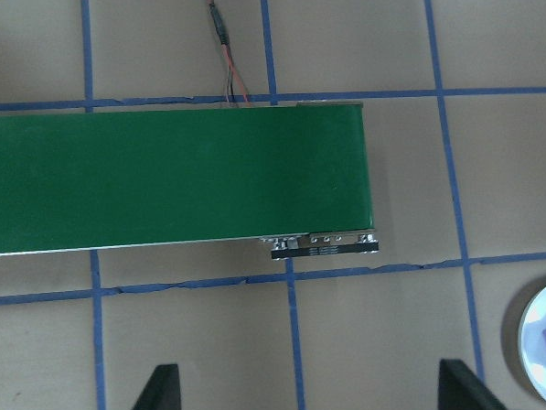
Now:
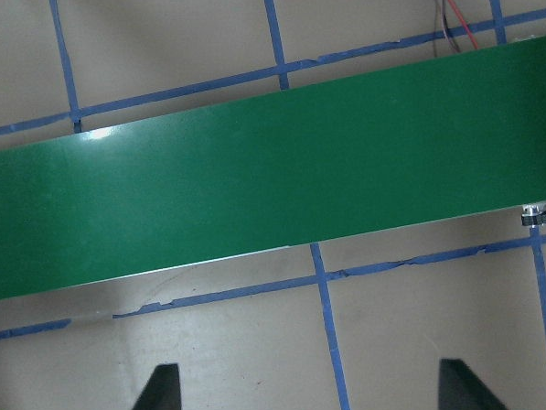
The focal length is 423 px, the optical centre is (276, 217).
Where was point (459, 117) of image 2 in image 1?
[214, 159]
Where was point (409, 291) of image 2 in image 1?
[177, 312]
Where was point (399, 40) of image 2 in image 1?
[192, 97]
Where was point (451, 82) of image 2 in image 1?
[210, 130]
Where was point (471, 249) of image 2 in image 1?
[235, 279]
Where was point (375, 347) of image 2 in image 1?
[139, 364]
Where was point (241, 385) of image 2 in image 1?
out of view
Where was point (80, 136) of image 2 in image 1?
out of view
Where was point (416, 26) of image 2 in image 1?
[207, 89]
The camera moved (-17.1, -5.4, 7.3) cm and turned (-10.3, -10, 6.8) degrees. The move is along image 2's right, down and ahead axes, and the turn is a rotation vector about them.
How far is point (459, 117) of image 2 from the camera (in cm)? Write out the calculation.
Same point in image 1: (214, 159)
Lens distortion: small
With the camera's turn undone = (214, 159) rotated by (10.3, 10, -6.8) degrees = (276, 84)
Disparity in x = 276 − 459 = -183 px
Pixels from centre = 276 − 276 = 0 px
Depth = (focal length × move right − pixels from centre × move ahead) / disparity = (423 × (-17.1) − 0 × 7.3) / (-183) = (-7233.3 − 0) / (-183) = -7233.3 / (-183) = 39.5 cm
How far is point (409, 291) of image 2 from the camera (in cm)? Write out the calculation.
Same point in image 1: (177, 312)
Lens distortion: small
With the camera's turn undone = (177, 312) rotated by (10.3, 10, -6.8) degrees = (261, 239)
Disparity in x = 261 − 409 = -148 px
Pixels from centre = 261 − 276 = -15 px
Depth = (focal length × move right − pixels from centre × move ahead) / disparity = (423 × (-17.1) − (-15) × 7.3) / (-148) = (-7233.3 − (-109.5)) / (-148) = -7123.8 / (-148) = 48.1 cm
